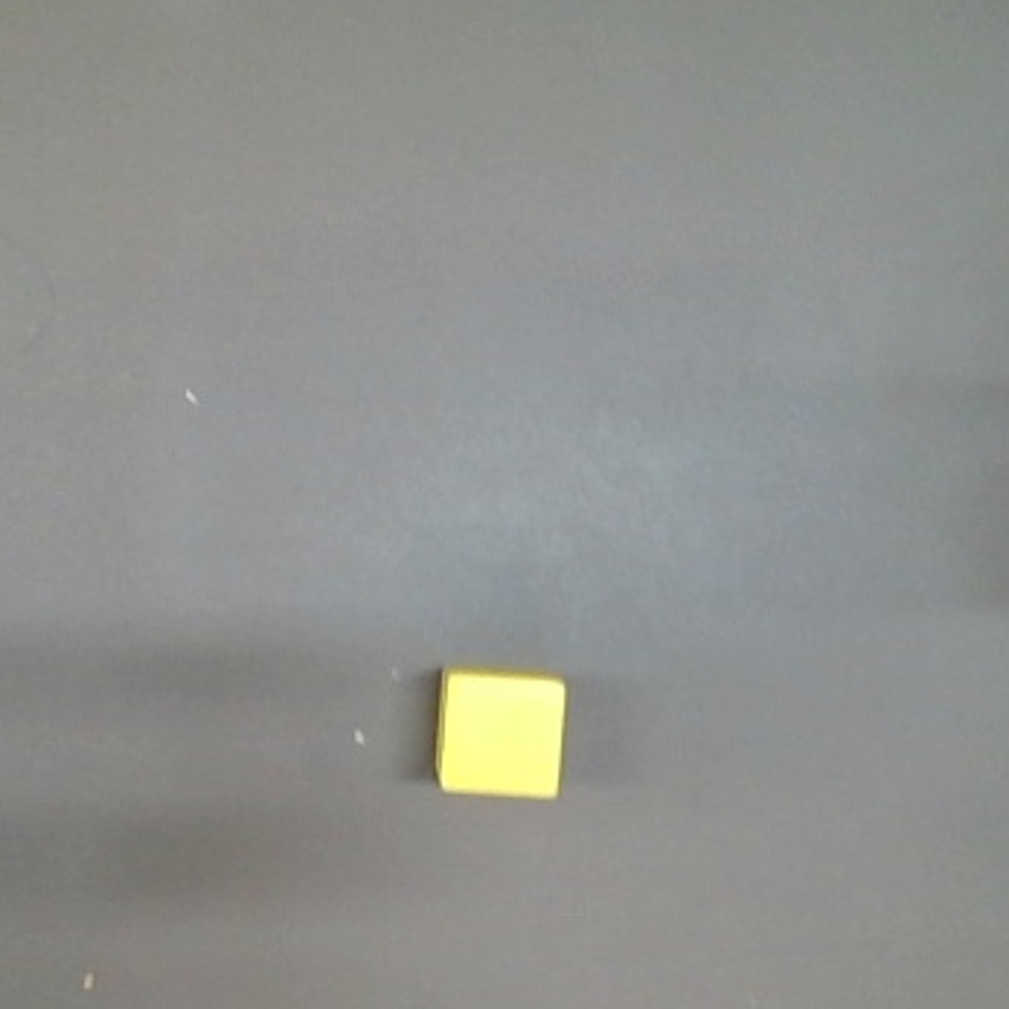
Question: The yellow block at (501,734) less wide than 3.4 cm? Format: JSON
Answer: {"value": false}

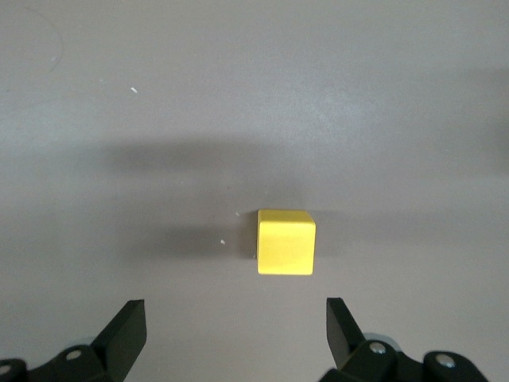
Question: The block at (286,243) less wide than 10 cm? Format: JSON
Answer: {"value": true}

